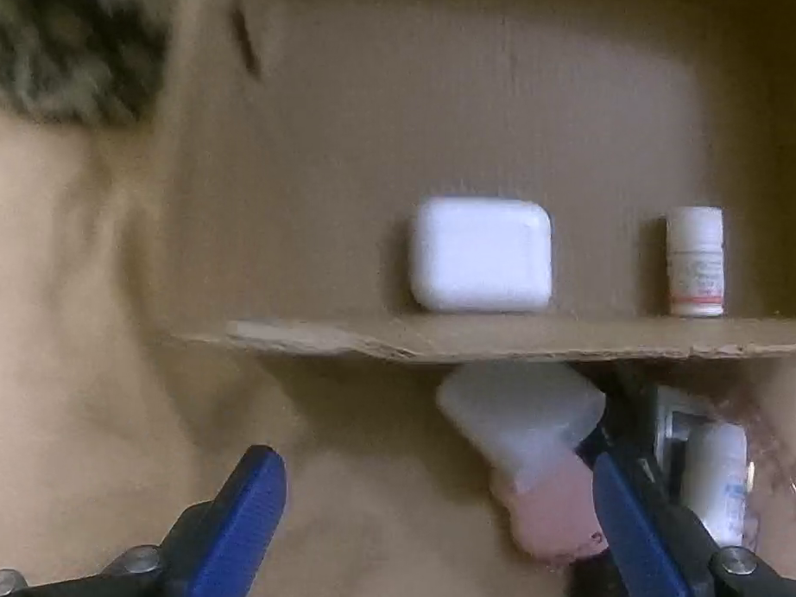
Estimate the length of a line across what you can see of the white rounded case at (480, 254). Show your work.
Real size ≈ 5.4 cm
Edges: (408, 254), (552, 254)
Size in pixels = 552 - 408 = 144 px
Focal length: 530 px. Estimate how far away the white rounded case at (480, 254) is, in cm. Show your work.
Depth = focal length × real size / size in pixels = 530 × 5.4 / 144 = 19.9 cm
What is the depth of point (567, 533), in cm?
17.1
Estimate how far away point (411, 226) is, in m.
0.202
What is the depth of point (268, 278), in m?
0.189
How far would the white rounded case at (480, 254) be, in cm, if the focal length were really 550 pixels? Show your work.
Depth = focal length × real size / size in pixels = 550 × 5.4 / 144 = 20.6 cm
